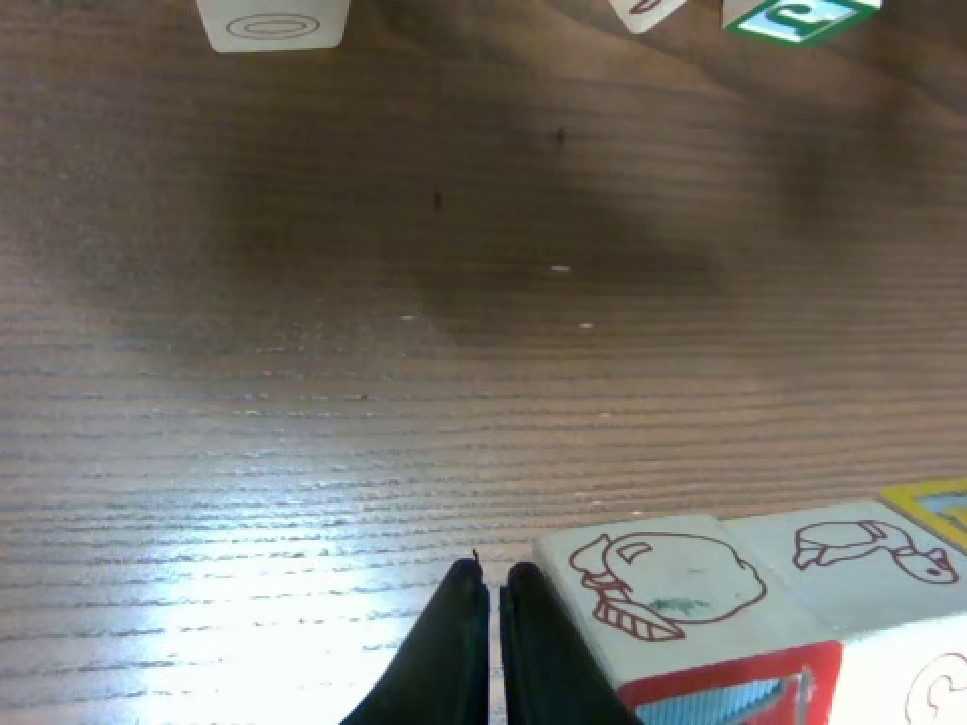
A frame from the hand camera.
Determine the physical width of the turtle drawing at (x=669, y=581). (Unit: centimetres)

About 2.4 cm across.

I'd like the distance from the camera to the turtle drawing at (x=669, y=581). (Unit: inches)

About 3.4 in from the camera.

